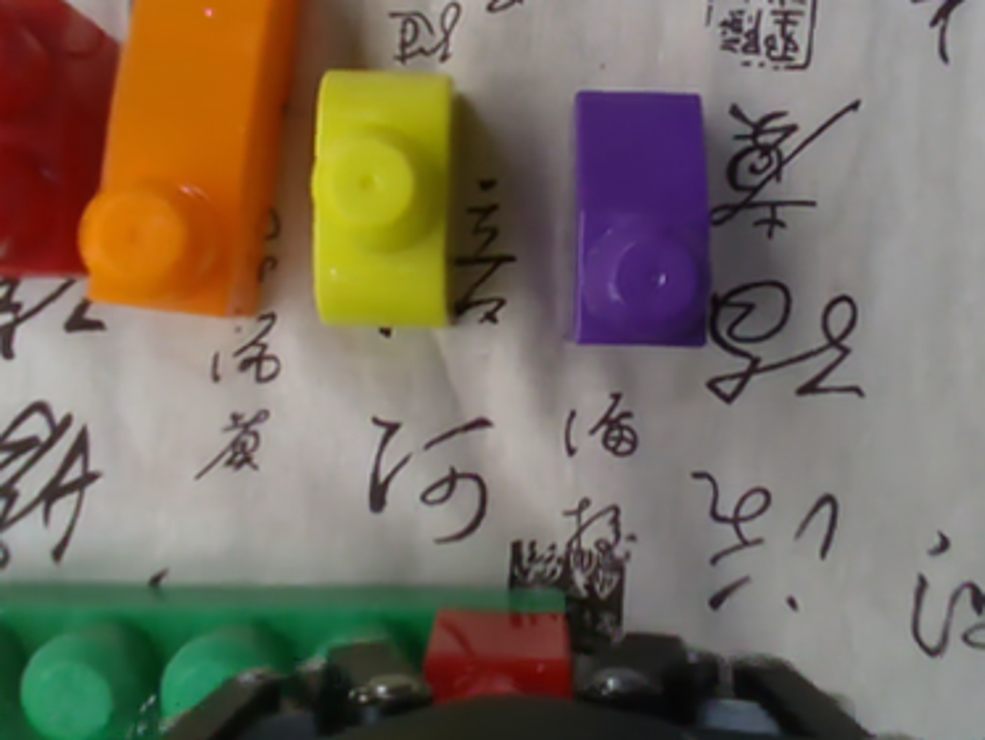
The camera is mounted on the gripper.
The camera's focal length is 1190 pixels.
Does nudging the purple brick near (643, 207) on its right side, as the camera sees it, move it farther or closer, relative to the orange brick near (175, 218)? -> closer
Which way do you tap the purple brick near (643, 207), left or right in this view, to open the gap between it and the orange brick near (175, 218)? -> right
